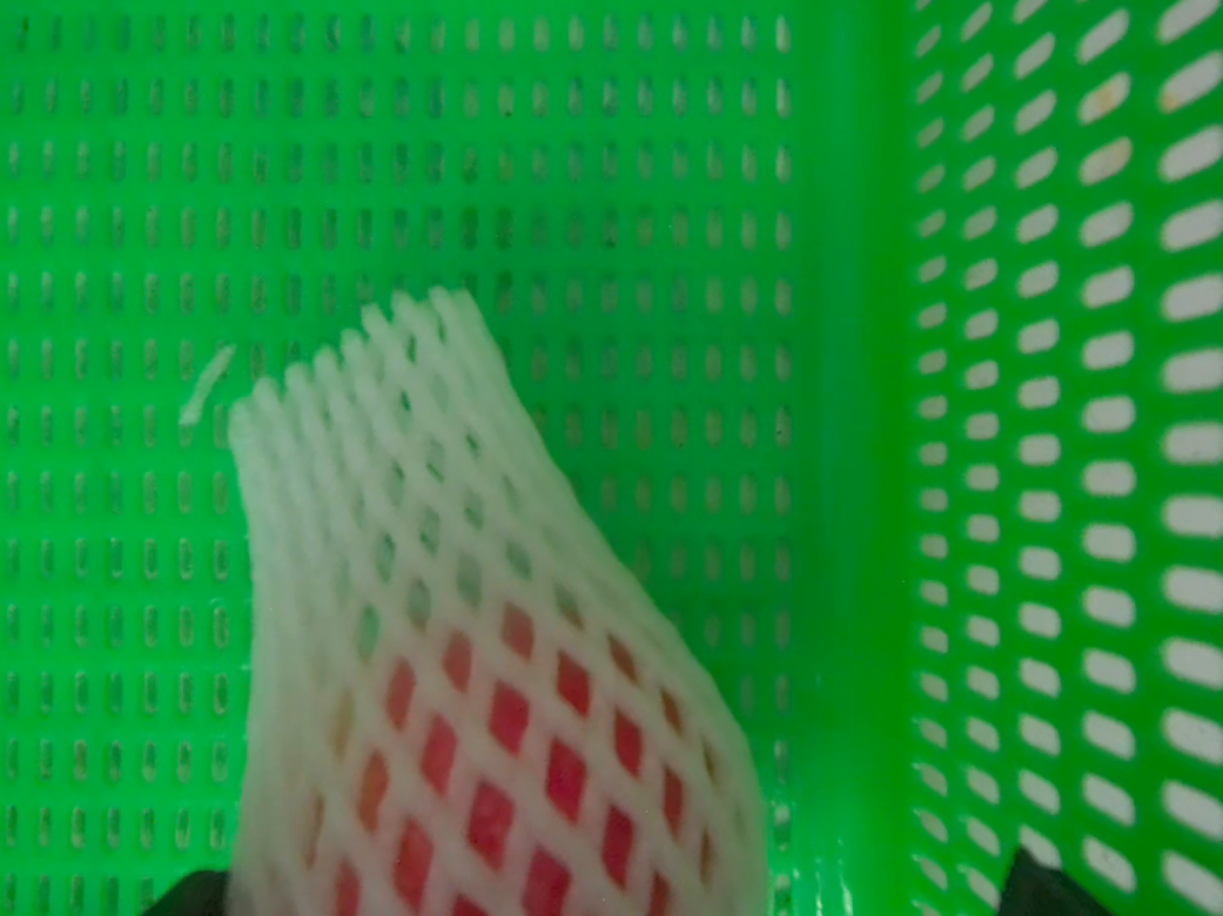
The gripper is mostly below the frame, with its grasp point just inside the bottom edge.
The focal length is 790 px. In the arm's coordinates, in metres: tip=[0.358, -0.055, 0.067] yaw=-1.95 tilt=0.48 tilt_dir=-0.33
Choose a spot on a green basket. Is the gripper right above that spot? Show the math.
Green basket: at (1073, 159)
Going straight down, the gripper lands at: (630, 902)
Error right in the image ≈ 0.057 m
Error up in the image ≈ 0.087 m
Image right, in the arm's axes = (cos(yaw), sin(yaw)) = (cos(-1.95), sin(-1.95)) = (-0.370, -0.929)
Image up, in the arm's axes = (-sin(yaw), cos(yaw)) = (0.929, -0.370)
Move = error right × image right + error up × image up = 0.057 × (-0.370, -0.929) + 0.087 × (0.929, -0.370) = (0.060, -0.085) m
Goal = tip + move = (0.358, -0.055) + (0.060, -0.085) = (0.418, -0.140) m
Length of the move = √(0.060² + (-0.085)²) = 0.104 m
Lined up (within 0.02 m)? 0.104 ≥ 0.02, so no
